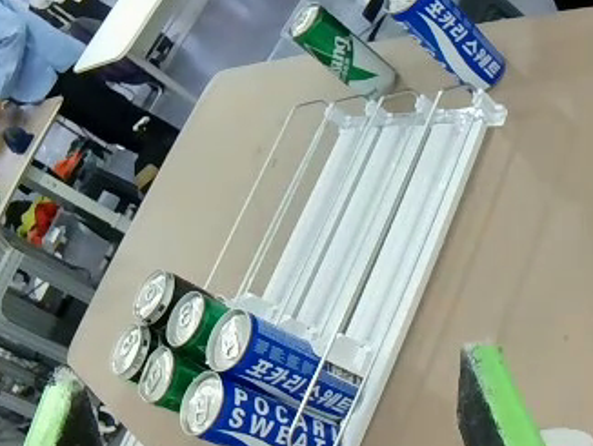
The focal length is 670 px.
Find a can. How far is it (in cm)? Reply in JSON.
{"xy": [421, 4], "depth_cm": 57.9}
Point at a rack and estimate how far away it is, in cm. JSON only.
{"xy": [351, 241], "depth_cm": 66.5}
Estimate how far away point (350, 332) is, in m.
0.60
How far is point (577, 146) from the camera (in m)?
0.53
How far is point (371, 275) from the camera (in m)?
0.62
